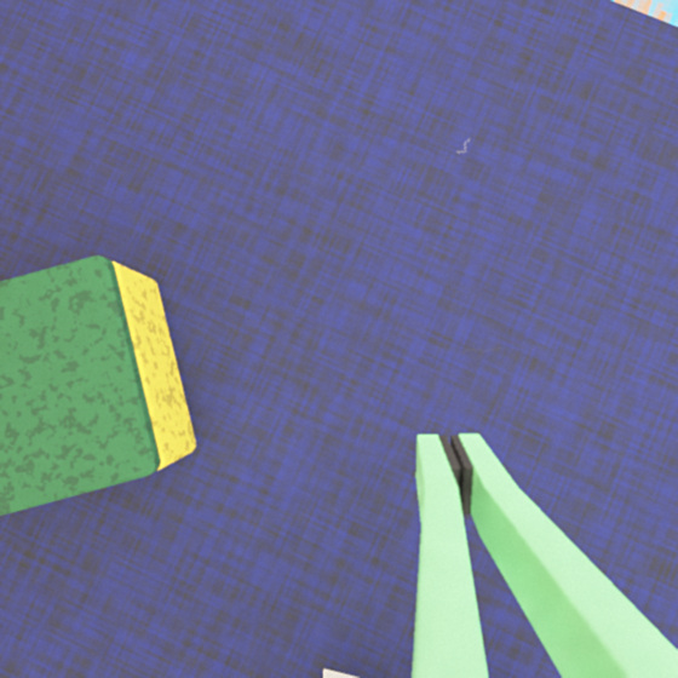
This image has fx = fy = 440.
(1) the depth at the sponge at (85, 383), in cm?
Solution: 13 cm.
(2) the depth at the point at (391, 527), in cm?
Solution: 16 cm.
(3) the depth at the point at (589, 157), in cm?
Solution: 17 cm.
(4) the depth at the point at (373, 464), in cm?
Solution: 16 cm.
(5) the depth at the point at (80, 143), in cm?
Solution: 17 cm.
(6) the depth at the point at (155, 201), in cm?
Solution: 17 cm.
